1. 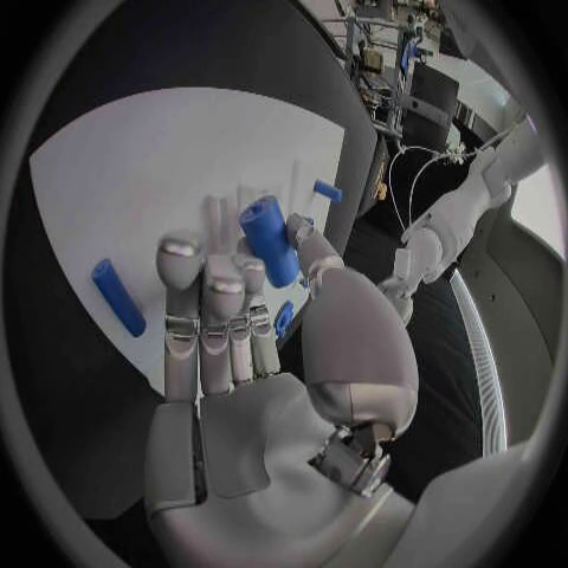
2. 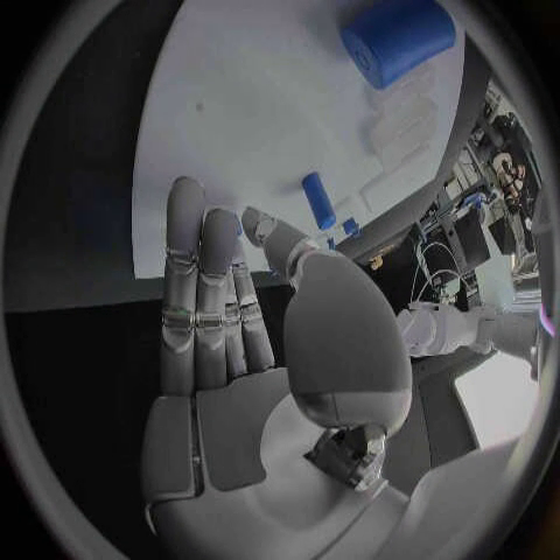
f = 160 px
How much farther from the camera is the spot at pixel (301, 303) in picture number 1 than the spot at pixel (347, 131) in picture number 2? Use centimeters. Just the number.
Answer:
35
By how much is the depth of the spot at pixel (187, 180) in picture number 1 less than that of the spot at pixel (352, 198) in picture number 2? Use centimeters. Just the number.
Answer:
10
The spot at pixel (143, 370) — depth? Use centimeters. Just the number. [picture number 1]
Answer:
12
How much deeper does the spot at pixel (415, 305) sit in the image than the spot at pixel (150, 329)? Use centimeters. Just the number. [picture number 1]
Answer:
110
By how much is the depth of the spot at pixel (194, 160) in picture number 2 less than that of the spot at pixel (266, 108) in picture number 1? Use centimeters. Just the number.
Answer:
3
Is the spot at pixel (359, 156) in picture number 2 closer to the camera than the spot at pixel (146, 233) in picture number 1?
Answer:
Nope
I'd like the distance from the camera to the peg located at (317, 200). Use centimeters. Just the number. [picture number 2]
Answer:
11
